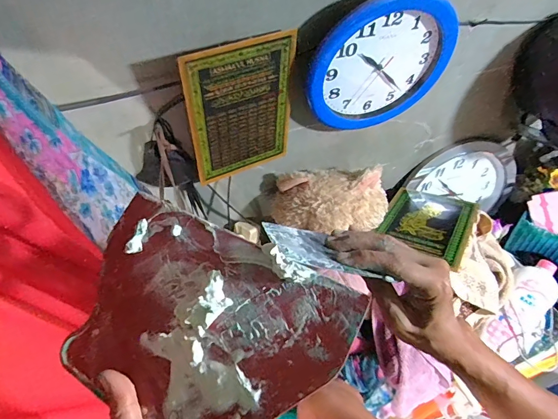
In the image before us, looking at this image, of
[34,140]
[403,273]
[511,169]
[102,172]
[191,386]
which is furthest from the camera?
[511,169]

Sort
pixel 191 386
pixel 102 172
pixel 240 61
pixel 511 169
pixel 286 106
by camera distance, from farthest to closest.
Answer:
pixel 511 169 → pixel 286 106 → pixel 240 61 → pixel 102 172 → pixel 191 386

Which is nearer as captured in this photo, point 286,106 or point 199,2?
point 199,2

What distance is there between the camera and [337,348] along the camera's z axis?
0.769ft

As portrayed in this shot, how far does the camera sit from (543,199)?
1005mm

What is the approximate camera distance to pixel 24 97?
0.431 metres

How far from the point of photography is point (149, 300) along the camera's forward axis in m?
0.284

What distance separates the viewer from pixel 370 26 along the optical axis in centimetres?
60.5

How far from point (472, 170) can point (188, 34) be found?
0.872m

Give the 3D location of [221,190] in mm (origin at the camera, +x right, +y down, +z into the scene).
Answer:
(-134, -44, 863)

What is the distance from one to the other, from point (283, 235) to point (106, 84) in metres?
0.450

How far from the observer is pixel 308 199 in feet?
2.708

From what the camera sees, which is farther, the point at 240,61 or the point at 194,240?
the point at 240,61

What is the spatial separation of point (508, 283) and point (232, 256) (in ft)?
2.732

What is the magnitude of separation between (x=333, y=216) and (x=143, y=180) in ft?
1.311

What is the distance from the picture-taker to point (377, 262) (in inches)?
11.48

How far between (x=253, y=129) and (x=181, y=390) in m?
0.539

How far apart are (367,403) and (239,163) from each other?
60.5cm

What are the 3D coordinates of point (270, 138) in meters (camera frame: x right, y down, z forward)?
(-0.017, -0.144, 0.757)

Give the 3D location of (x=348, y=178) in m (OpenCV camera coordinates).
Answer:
(0.151, -0.069, 0.813)

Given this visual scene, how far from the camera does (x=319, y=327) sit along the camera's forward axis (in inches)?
9.57

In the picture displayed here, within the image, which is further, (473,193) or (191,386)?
(473,193)

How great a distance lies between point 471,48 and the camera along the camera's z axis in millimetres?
733
